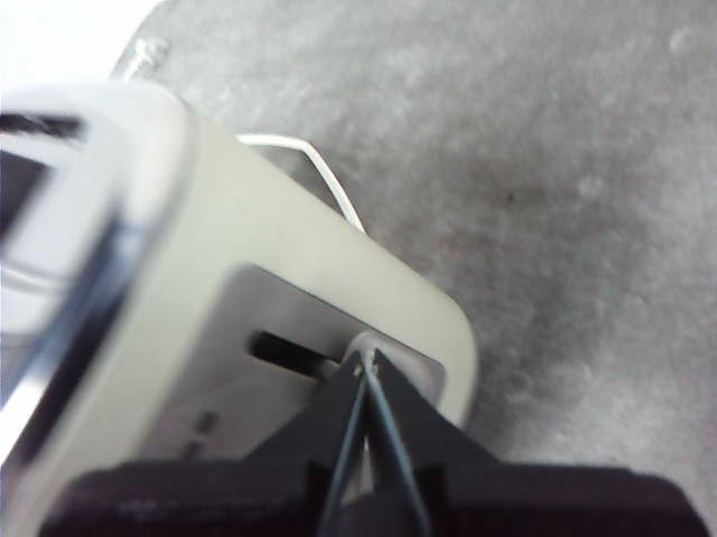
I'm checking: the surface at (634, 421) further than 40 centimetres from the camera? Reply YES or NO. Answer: NO
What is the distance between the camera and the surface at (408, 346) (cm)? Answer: about 17.0 centimetres
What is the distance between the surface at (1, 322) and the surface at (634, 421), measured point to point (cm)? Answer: about 19.4 centimetres
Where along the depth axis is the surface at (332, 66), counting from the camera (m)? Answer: about 0.402 metres
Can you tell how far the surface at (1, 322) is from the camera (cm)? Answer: about 9.4 centimetres
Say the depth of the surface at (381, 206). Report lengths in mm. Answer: about 306 millimetres
